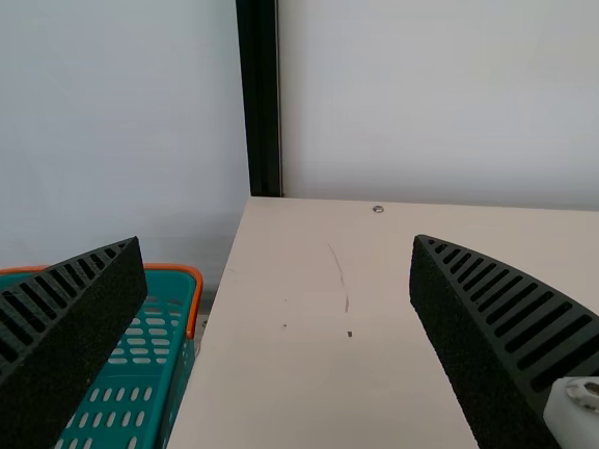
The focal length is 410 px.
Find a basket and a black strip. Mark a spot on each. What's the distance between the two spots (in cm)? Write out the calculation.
Basket: at (108, 447), depth ≈ 49.1 cm
Black strip: at (265, 111), depth ≈ 47.4 cm
Difference in the image plane ≈ 44.8 cm
Depth difference = 49.1 - 47.4 = 1.7 cm
Straight-line distance = √(difference in the image plane² + depth difference²) = √(44.8² + 1.7²) = 44.8 cm
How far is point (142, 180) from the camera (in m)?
0.571
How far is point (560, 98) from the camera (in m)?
0.491
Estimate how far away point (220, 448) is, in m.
0.280
